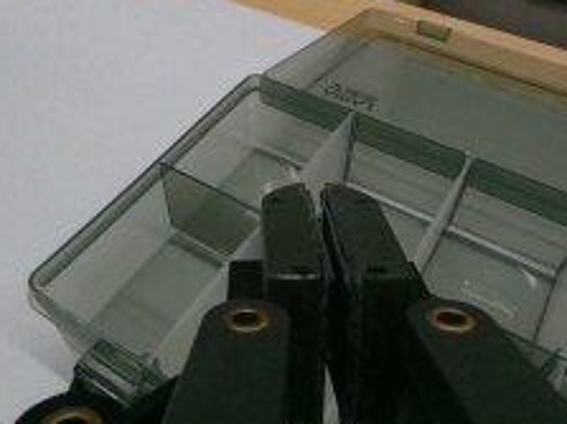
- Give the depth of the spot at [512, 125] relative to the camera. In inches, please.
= 11.1
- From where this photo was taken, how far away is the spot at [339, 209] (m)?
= 0.097
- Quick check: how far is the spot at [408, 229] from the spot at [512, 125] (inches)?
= 3.7
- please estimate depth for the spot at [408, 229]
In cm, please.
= 23.6
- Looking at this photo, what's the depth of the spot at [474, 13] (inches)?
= 59.7
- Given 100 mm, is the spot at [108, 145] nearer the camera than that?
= No
